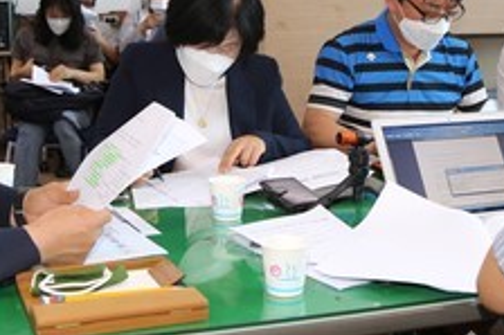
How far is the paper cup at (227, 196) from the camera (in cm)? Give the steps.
Opposite edges: (227, 174), (227, 225)
Actual size parallel to the image plane ≈ 9.6 cm
Size in the image = 225 − 174 = 51 px
Focal length ≈ 910 px
Distance = focal length × actual size ÷ size in the image = 910 × 9.6 ÷ 51 = 171.3 cm
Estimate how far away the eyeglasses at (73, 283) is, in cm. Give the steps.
Opposite edges: (31, 286), (127, 278)
Actual size parallel to the image plane ≈ 13.6 cm
Size in the image = √((127 − 31)² + (286 − 278)²) = 96 px
Distance = focal length × actual size ÷ size in the image = 910 × 13.6 ÷ 96 = 128.9 cm
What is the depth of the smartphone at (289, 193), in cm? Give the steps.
Opposite edges: (264, 180), (310, 208)
Actual size parallel to the image plane ≈ 10.7 cm
Size in the image = √((310 − 264)² + (208 − 180)²) = 54 px
Distance = focal length × actual size ÷ size in the image = 910 × 10.7 ÷ 54 = 180.3 cm
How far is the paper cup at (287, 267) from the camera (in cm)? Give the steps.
Opposite edges: (284, 234), (284, 300)
Actual size parallel to the image plane ≈ 9.3 cm
Size in the image = 300 − 234 = 66 px
Distance = focal length × actual size ÷ size in the image = 910 × 9.3 ÷ 66 = 128.2 cm
